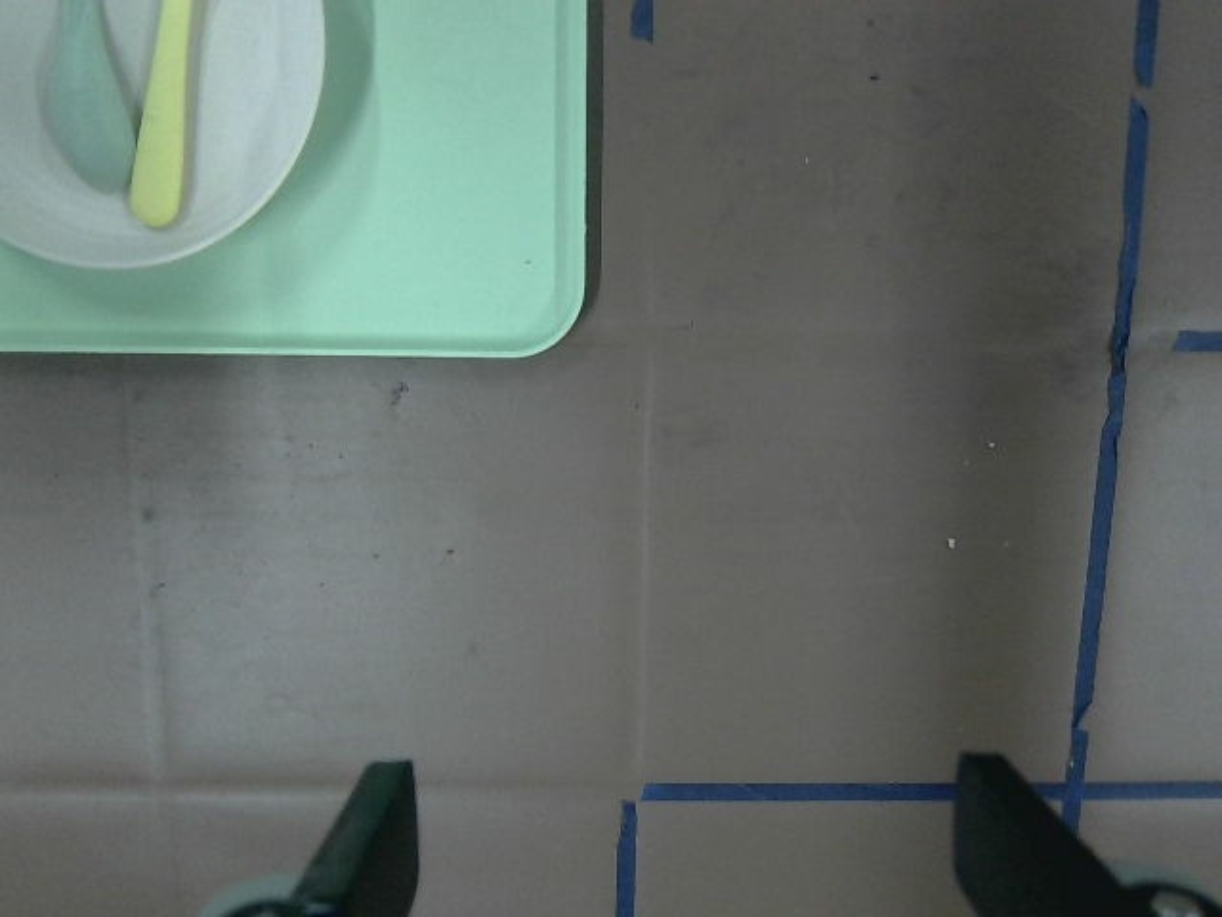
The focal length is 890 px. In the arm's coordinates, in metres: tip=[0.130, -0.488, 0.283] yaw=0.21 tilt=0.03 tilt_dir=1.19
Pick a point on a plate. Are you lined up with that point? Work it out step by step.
Plate: at (260, 48)
Going straight down, the gripper lands at: (630, 526)
Gap right in the picture ≈ -0.165 m
Gap up in the picture ≈ 0.229 m
Picture right, in the arm's axes = (cos(yaw), sin(yaw)) = (cos(0.21), sin(0.21)) = (0.978, 0.208)
Picture up, in the arm's axes = (-sin(yaw), cos(yaw)) = (-0.208, 0.978)
Move = gap right * picture right + gap up * picture up = -0.165 * (0.978, 0.208) + 0.229 * (-0.208, 0.978) = (-0.209, 0.190) m
Target = tip + move = (0.130, -0.488) + (-0.209, 0.190) = (-0.079, -0.298) m
Distance to move = sqrt((-0.209)^2 + 0.190^2) = 0.282 m
Lined up (within 0.02 m)? 0.282 >= 0.02, so no
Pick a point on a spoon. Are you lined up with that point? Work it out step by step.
Spoon: at (83, 104)
Going straight down, the gripper lands at: (630, 526)
Gap right in the picture ≈ -0.247 m
Gap up in the picture ≈ 0.206 m
Picture right, in the arm's axes = (cos(yaw), sin(yaw)) = (cos(0.21), sin(0.21)) = (0.978, 0.208)
Picture up, in the arm's axes = (-sin(yaw), cos(yaw)) = (-0.208, 0.978)
Move = gap right * picture right + gap up * picture up = -0.247 * (0.978, 0.208) + 0.206 * (-0.208, 0.978) = (-0.284, 0.150) m
Target = tip + move = (0.130, -0.488) + (-0.284, 0.150) = (-0.154, -0.338) m
Distance to move = sqrt((-0.284)^2 + 0.150^2) = 0.321 m
Lined up (within 0.02 m)? 0.321 >= 0.02, so no
